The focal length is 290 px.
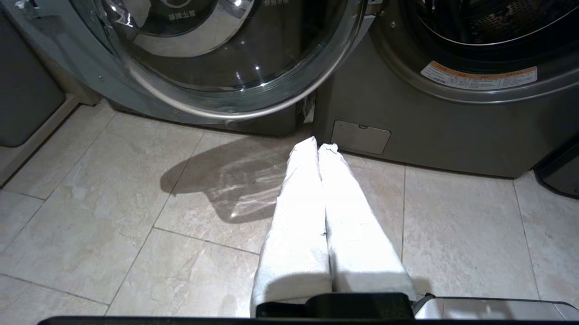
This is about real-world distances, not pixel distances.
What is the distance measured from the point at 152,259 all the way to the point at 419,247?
0.72 metres

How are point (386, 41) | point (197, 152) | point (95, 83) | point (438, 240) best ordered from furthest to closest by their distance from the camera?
point (197, 152) > point (438, 240) > point (386, 41) > point (95, 83)

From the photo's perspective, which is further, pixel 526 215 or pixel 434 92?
pixel 526 215

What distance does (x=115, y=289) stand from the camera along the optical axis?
0.73 meters

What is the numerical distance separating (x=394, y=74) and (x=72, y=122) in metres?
1.08

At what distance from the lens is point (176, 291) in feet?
2.41

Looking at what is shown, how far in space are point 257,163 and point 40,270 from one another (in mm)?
639

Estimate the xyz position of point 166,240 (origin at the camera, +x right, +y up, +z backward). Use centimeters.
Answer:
(-33.3, -20.5, -80.8)

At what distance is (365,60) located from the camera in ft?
2.24

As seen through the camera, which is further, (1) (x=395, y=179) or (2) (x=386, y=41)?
(1) (x=395, y=179)

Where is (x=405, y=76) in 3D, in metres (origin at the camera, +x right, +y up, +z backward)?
(0.279, 0.212, -0.696)

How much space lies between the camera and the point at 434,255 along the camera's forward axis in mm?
790

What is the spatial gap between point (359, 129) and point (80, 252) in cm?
84.2

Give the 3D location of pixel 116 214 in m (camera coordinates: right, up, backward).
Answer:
(-0.494, -0.141, -0.849)

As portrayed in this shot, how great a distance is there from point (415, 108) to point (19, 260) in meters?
1.11

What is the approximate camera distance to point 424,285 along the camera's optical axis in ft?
2.45

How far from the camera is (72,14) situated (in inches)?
15.24

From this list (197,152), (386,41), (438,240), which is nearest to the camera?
(386,41)

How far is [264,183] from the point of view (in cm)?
91.1

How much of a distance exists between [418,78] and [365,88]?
125 mm

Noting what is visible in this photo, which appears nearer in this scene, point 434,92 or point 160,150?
point 434,92

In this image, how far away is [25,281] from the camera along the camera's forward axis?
2.440 ft

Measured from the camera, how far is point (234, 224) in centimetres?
83.5
